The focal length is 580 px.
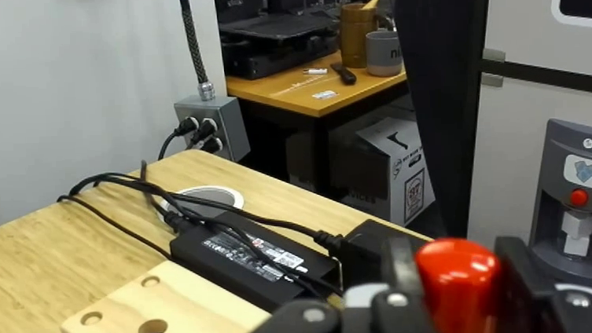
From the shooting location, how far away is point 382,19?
1366 mm

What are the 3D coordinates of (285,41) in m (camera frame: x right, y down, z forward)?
(-0.021, -0.295, 1.395)

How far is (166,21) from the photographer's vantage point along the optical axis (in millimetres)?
1173

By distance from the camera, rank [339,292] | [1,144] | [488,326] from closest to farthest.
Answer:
[488,326] → [339,292] → [1,144]

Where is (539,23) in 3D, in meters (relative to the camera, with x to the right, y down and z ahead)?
(0.244, -0.144, 0.567)

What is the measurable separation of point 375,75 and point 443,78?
0.994 feet

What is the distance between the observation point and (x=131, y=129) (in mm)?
1190

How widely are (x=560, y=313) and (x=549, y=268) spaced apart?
1.887 ft

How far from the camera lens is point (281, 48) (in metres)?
1.380

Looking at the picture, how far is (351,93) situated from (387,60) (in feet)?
0.506

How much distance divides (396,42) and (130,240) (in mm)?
871

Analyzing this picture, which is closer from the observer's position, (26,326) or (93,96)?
(26,326)

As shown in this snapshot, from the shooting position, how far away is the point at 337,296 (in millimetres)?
474

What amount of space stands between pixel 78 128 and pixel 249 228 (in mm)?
685

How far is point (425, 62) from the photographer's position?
106.1 cm

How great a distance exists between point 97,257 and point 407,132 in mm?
1478

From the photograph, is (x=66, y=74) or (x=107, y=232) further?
(x=66, y=74)

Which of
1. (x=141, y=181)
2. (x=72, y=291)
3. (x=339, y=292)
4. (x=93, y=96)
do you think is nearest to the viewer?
(x=339, y=292)

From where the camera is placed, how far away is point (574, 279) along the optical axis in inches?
24.01

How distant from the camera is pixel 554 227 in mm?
631

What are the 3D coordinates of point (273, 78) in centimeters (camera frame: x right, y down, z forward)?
(-4.8, -20.0, 135.1)

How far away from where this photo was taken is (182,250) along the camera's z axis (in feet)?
1.707

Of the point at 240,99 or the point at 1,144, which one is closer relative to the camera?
the point at 1,144
